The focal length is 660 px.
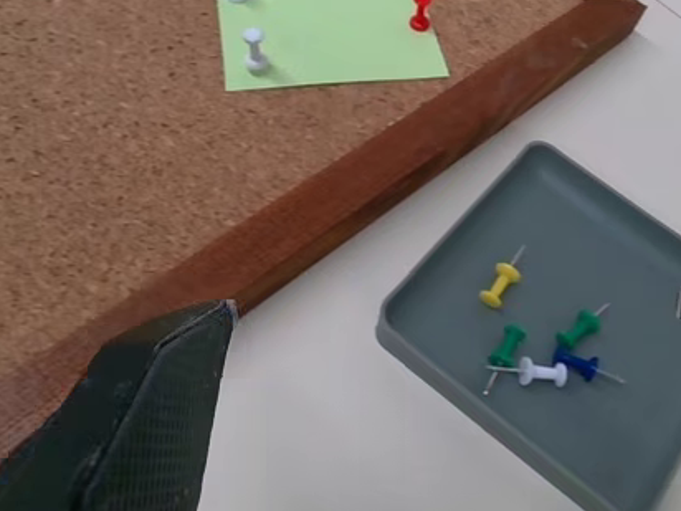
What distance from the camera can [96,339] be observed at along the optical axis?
17.0 centimetres

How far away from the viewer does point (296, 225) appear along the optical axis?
0.19 metres

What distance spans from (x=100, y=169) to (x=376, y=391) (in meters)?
0.10

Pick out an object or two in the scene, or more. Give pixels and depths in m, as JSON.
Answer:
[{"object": "grey tray", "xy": [653, 420], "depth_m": 0.188}, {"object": "red pushpin", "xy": [420, 12], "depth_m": 0.230}]

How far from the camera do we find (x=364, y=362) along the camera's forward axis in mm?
188

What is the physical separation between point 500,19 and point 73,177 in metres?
0.16

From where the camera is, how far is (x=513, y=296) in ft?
0.66

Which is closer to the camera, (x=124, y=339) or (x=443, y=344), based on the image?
(x=124, y=339)

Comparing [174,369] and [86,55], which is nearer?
[174,369]

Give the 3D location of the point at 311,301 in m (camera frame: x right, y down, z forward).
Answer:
(-0.008, 0.014, 0.194)

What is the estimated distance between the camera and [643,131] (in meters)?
0.24

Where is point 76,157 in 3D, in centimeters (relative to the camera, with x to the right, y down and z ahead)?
(-7.6, -2.8, 19.6)

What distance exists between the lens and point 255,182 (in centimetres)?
19.8

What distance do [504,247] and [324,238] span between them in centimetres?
6.0

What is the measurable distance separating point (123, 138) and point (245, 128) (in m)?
0.04

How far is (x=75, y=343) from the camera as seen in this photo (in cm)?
16.9

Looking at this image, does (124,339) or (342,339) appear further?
(342,339)

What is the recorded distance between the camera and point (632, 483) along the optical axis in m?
0.18
